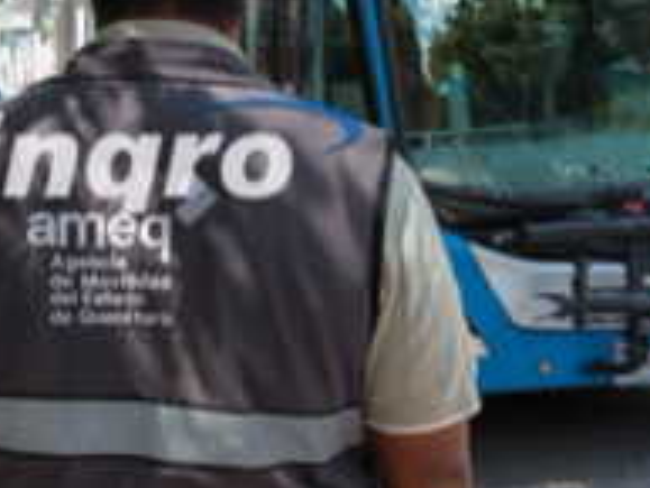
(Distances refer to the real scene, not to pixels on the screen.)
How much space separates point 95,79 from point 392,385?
46cm

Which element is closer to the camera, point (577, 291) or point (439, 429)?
point (439, 429)

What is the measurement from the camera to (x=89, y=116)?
206 cm

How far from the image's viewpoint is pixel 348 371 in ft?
6.80

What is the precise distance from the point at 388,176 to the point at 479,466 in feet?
21.4

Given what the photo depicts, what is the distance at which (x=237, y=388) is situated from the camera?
6.64 feet

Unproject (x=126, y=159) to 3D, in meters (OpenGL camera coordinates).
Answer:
(-0.21, 0.09, -2.03)

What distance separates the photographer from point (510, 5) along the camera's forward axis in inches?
325

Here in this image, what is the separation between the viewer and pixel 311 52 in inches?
330

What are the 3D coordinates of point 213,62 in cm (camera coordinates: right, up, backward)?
(-12, 20, -214)

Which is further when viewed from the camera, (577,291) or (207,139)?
(577,291)

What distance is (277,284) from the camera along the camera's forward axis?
6.59 ft

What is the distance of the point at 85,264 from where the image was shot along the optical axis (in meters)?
2.01

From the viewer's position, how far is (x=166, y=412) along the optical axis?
2.02 metres

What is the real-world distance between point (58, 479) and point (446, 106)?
623 cm

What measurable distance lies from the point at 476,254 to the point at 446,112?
0.60 meters

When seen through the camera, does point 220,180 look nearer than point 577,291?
Yes

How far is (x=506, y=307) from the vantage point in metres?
8.12

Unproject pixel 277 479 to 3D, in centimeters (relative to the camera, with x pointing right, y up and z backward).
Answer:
(-5, -24, -204)

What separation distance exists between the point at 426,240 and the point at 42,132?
0.42 metres

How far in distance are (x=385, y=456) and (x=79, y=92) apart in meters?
0.52
